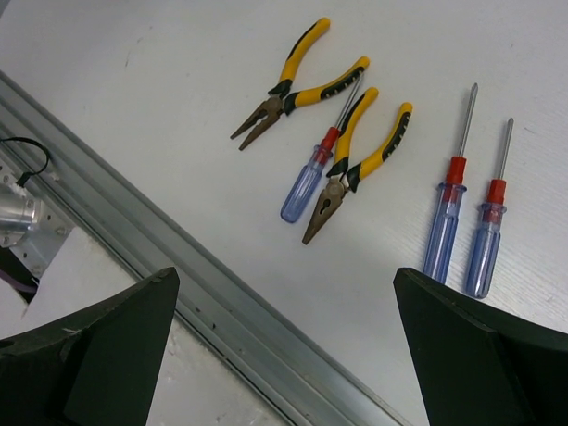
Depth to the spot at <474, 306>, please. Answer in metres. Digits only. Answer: 0.098
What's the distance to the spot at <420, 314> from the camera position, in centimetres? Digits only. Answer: 12.1
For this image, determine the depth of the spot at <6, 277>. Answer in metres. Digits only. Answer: 0.481
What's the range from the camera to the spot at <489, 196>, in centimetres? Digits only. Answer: 30.6
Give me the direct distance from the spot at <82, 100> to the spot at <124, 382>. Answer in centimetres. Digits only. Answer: 48.5
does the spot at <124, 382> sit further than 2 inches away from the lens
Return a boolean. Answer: true
